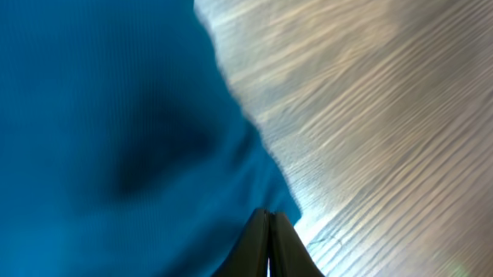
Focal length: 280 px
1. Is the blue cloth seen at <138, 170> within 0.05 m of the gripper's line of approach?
no
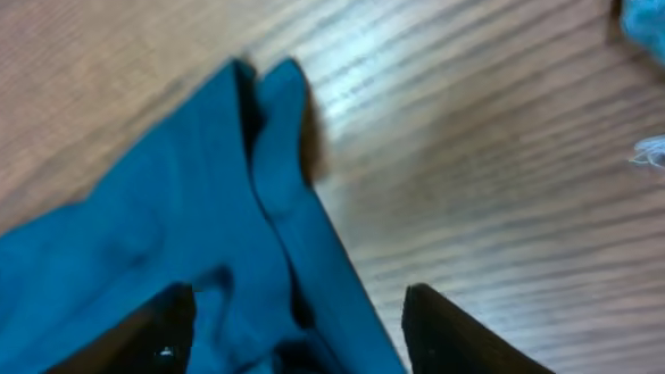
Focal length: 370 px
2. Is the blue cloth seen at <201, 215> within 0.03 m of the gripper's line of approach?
no
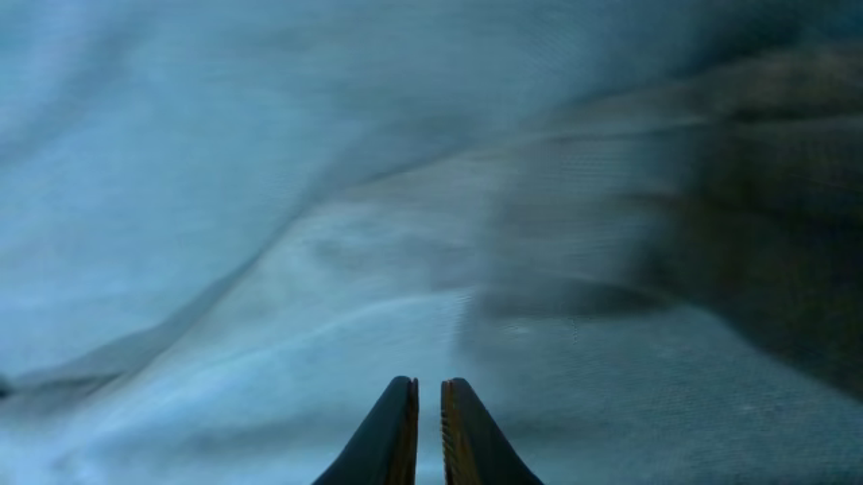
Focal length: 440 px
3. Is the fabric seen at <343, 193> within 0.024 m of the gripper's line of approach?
no
